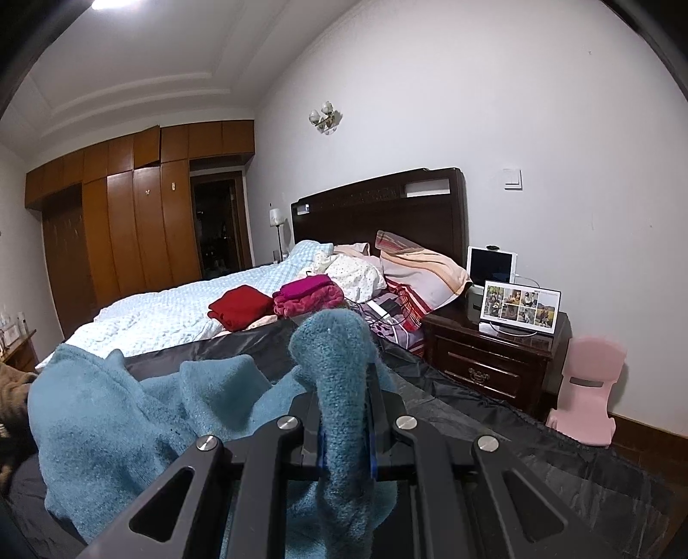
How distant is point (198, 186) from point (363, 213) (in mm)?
3103

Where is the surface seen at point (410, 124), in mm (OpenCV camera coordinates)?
(343, -987, 1191)

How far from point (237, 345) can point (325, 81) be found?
7.285 feet

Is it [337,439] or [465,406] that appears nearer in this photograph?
[337,439]

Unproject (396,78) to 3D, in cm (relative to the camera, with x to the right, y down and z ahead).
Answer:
(28.5, -134.0, 113.0)

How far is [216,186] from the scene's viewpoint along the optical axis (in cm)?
354.2

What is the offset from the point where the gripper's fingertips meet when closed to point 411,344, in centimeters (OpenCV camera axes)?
(24.3, 12.5, 87.1)

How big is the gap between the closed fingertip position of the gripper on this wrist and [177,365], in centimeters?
39.5

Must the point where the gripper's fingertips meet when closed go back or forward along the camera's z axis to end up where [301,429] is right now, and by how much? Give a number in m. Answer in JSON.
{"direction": "back", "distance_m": 0.053}

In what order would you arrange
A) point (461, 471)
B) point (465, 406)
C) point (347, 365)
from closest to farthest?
1. point (461, 471)
2. point (347, 365)
3. point (465, 406)

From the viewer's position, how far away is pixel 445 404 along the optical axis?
253mm

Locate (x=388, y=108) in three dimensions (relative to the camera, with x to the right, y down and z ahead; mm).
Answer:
(239, -1172, 1262)

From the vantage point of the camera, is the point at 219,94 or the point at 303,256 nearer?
the point at 303,256

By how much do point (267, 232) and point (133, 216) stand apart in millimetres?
1800

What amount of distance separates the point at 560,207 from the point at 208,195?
14.741 ft

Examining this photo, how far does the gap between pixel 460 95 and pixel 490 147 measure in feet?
1.07

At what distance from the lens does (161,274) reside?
263.4cm

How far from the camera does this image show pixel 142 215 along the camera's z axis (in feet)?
7.64

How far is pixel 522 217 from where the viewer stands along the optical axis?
0.90m

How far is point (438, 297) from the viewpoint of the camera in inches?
40.46

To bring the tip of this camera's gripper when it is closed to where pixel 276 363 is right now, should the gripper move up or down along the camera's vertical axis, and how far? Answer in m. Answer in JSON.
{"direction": "down", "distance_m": 0.054}

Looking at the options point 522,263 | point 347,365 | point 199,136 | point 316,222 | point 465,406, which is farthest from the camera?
point 199,136

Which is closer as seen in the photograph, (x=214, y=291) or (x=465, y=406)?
(x=465, y=406)

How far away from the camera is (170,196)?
8.242ft

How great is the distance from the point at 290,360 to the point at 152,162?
135.15 inches

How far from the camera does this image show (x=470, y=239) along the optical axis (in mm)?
1138

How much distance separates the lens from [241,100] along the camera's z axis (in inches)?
98.17
